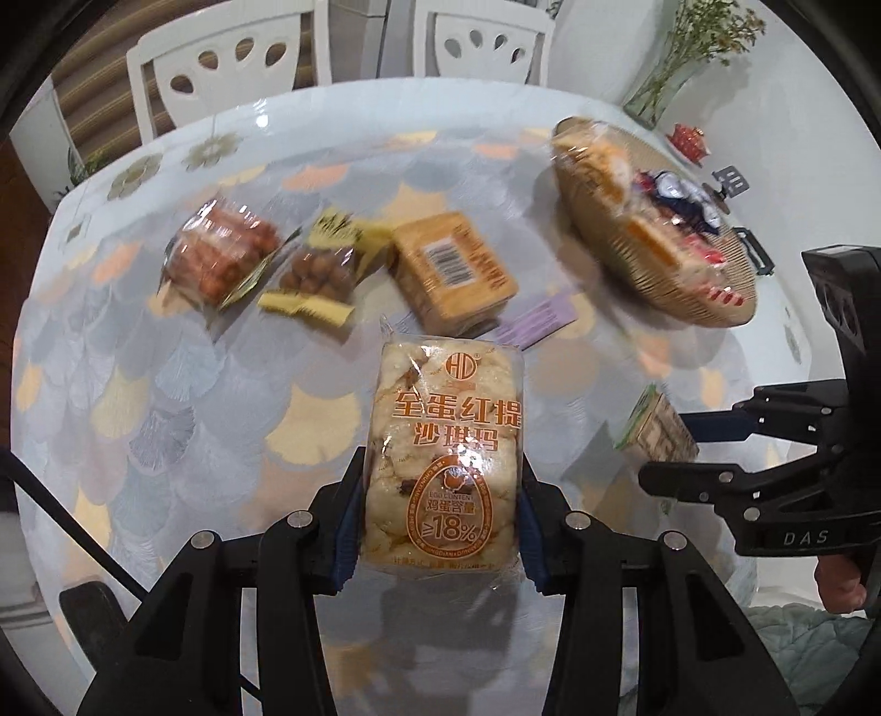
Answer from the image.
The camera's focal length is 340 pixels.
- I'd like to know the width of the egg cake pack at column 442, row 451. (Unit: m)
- About 0.044 meters across.
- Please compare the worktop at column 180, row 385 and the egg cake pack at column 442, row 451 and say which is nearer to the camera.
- The nearer one is the egg cake pack.
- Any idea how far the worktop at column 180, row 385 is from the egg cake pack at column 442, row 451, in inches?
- 7.2 inches
